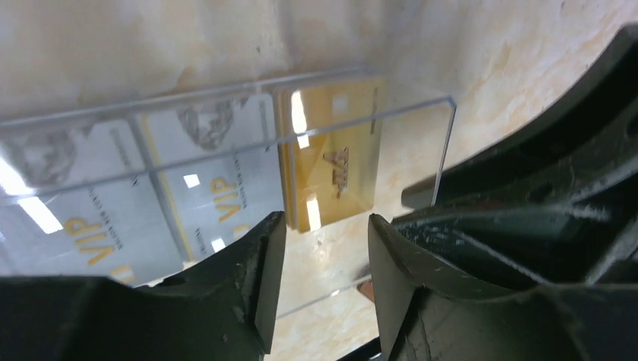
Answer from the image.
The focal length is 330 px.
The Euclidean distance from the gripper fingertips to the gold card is 5 cm.
